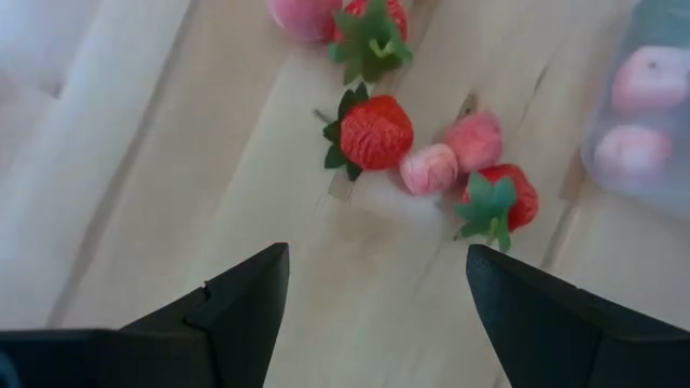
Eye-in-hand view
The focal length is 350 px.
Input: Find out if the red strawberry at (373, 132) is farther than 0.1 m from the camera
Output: yes
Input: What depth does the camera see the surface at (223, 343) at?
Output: about 0.063 m
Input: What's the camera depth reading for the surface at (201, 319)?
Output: about 0.061 m
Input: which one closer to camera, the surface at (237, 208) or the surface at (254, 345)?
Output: the surface at (254, 345)
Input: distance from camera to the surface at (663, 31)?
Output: about 0.157 m
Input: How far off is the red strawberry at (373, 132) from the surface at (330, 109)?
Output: about 0.035 m
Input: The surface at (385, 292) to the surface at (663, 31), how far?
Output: about 0.175 m
